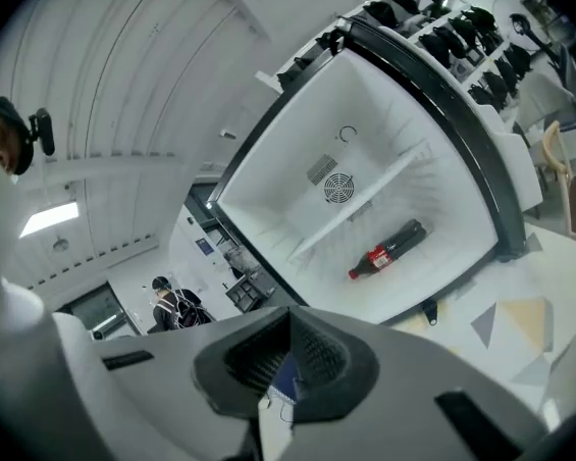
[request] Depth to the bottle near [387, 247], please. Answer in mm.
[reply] Approximately 361 millimetres.
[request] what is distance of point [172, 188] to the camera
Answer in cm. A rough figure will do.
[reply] Approximately 195 centimetres.
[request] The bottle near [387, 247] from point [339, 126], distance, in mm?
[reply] Approximately 342 millimetres.
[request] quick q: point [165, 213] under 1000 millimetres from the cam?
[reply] No.
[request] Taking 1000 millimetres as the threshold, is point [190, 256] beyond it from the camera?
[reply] Yes.
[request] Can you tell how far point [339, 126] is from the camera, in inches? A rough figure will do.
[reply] Approximately 14 inches.
